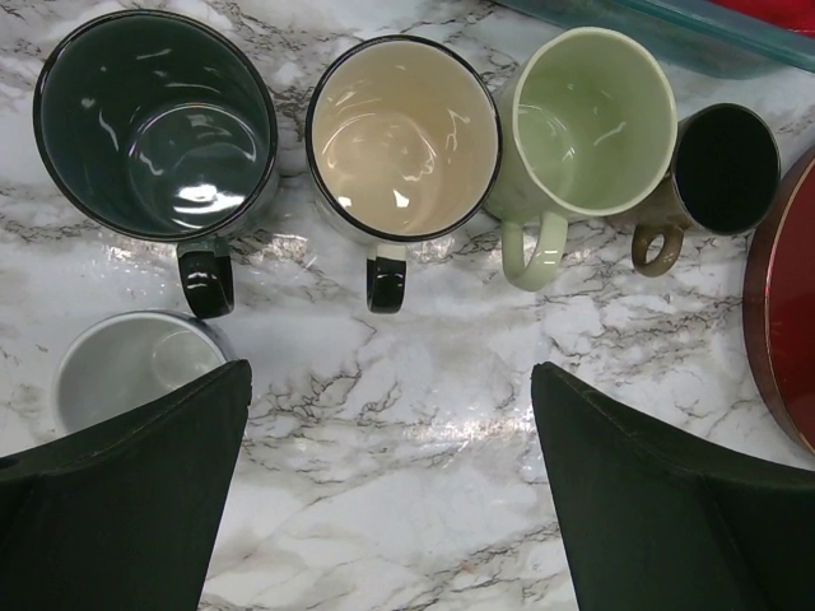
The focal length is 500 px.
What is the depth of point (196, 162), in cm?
27.4
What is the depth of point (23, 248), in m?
0.265
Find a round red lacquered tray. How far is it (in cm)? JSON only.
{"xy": [779, 279], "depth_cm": 36.3}
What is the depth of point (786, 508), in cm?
4.9
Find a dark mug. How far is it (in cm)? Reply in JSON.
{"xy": [157, 126], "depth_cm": 26.5}
